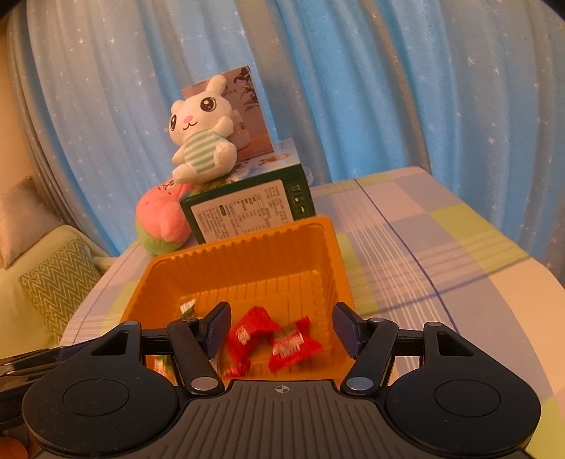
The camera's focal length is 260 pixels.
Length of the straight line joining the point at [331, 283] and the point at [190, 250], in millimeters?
The Euclidean distance from the point at [331, 283] to the point at [190, 250] measures 209 millimeters.
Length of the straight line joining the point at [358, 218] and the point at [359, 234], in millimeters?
The Euclidean distance from the point at [358, 218] to the point at [359, 234] measures 53 millimeters.
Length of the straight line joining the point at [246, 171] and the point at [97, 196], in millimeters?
The Euclidean distance from the point at [246, 171] to the point at [97, 196] measures 1070 millimeters.
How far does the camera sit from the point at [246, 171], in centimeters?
Looking through the camera, the point at [246, 171] is about 41.3 centimeters away.
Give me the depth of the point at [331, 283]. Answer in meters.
The range from the camera to the point at [331, 283] is 0.261 meters.
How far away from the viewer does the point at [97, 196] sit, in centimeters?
The distance between the lens and the point at [97, 196] is 105.7 centimeters.
